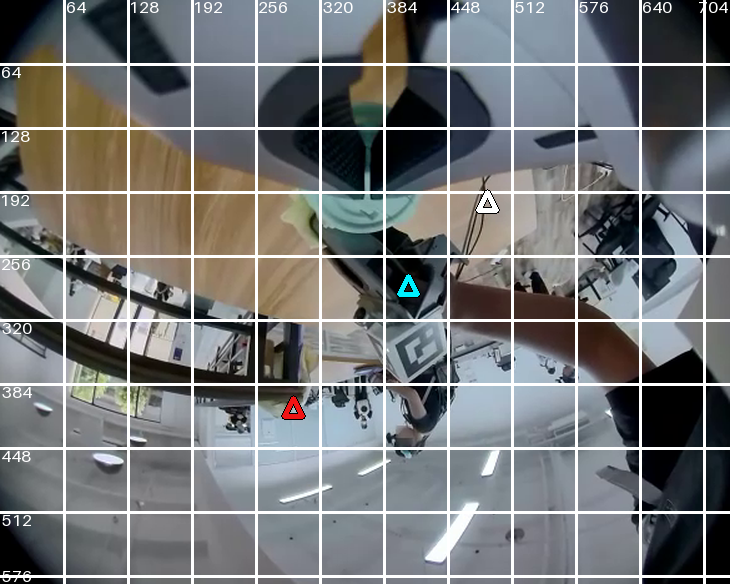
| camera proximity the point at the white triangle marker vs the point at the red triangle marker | point at the white triangle marker |
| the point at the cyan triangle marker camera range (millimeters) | 180 |
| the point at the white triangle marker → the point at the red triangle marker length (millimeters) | 860 |
